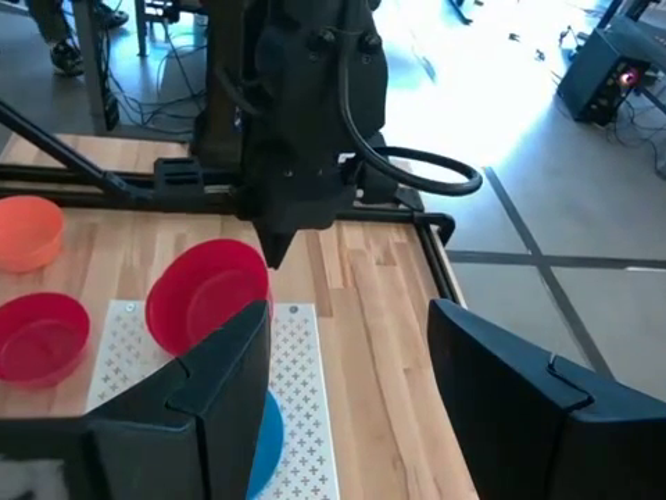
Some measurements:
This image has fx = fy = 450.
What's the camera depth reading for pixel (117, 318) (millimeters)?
Estimated at 446 millimetres.
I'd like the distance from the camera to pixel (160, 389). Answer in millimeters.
That's 63 millimetres.
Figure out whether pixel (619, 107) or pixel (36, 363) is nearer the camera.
pixel (36, 363)
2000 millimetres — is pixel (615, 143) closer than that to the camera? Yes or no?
no
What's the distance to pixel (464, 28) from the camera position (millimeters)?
The camera is 4184 millimetres from pixel (464, 28).
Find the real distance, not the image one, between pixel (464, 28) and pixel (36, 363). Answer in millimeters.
Around 4538 millimetres.
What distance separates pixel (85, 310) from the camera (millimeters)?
Approximately 544 millimetres.
